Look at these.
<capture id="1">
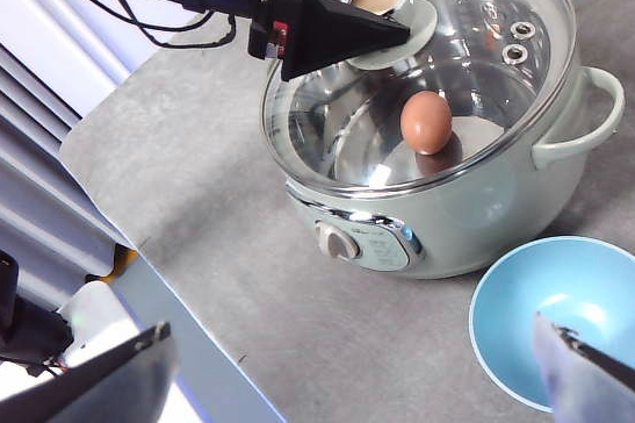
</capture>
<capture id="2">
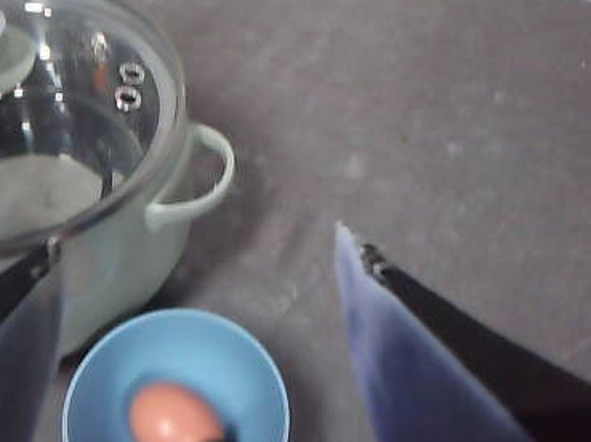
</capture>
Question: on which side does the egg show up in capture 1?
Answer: Right

